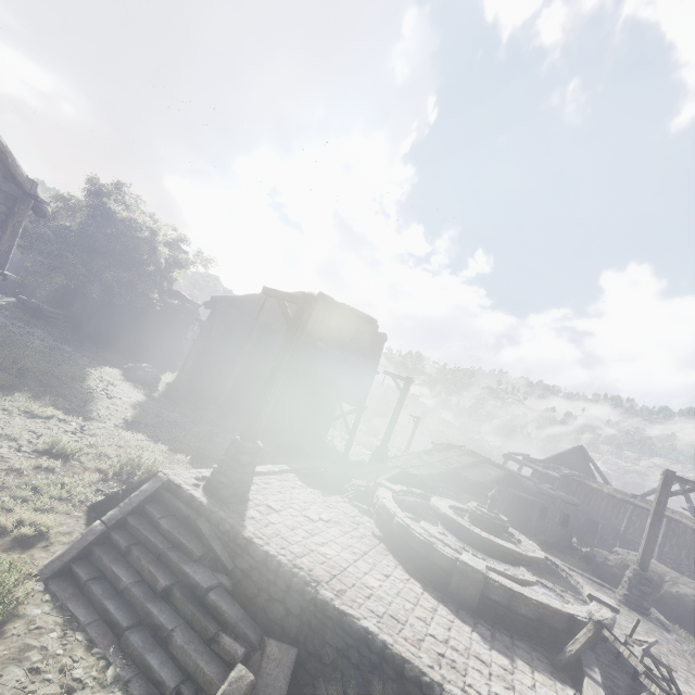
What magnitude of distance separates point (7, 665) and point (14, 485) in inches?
178

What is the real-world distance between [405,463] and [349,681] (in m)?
24.5

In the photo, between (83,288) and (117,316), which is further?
(117,316)

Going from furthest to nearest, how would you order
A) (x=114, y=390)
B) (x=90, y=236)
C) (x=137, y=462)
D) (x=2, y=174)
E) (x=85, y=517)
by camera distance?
1. (x=90, y=236)
2. (x=114, y=390)
3. (x=2, y=174)
4. (x=137, y=462)
5. (x=85, y=517)

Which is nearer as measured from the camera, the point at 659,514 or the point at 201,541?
the point at 201,541

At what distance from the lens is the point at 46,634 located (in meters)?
4.77

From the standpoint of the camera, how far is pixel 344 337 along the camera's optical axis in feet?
73.7

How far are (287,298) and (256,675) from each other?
6689 millimetres

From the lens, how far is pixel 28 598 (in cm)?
517

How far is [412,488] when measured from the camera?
1328cm

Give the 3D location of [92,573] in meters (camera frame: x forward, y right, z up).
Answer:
(5.75, -4.21, -3.74)

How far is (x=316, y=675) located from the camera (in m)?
5.04

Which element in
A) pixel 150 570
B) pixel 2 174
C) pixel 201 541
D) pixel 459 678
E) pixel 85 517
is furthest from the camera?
pixel 2 174

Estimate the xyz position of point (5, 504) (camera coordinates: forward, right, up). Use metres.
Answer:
(6.82, -6.71, -3.08)

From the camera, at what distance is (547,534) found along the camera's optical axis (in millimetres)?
23641

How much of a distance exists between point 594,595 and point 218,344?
22.4 metres

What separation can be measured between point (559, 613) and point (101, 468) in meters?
11.5

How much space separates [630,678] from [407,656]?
5733 mm

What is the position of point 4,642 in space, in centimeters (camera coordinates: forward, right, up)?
(447, -441, -379)

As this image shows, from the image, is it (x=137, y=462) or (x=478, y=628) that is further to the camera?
(x=137, y=462)

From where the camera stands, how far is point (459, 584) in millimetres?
7062

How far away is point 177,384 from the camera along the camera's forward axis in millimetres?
20953

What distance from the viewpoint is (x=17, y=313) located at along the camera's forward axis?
76.3 feet
